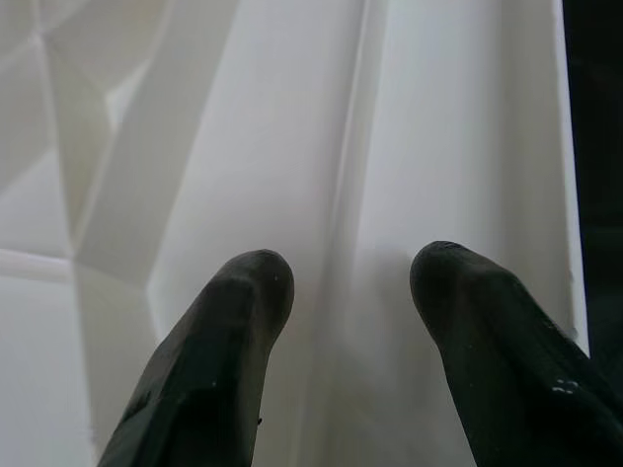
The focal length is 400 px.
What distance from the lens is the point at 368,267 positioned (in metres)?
0.124

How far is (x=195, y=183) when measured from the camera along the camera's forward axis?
0.151 metres

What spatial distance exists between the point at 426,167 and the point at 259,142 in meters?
0.064

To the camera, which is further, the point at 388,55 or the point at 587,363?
the point at 388,55

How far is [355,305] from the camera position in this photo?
11.8 cm

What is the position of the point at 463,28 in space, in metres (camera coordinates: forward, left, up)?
(0.159, -0.061, 0.082)

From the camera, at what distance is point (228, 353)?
0.062 metres

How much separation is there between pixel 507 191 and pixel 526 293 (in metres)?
0.073

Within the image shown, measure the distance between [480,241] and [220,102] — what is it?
11.4 centimetres

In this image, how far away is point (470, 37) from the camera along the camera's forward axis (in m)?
0.158

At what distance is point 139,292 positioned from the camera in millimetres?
130

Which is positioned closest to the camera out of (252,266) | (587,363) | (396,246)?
(587,363)

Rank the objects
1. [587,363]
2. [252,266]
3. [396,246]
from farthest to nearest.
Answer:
[396,246]
[252,266]
[587,363]

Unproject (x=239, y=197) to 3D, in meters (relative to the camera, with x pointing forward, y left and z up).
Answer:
(0.146, 0.026, 0.013)

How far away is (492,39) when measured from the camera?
6.14 inches

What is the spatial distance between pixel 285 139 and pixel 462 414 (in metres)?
0.112

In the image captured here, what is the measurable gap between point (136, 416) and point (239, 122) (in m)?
0.124

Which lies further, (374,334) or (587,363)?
(374,334)

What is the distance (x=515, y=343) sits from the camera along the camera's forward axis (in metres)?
0.062

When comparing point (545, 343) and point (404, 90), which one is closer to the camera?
point (545, 343)

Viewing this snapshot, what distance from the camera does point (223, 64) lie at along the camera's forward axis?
172 millimetres

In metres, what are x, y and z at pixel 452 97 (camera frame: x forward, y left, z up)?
(0.149, -0.053, 0.051)
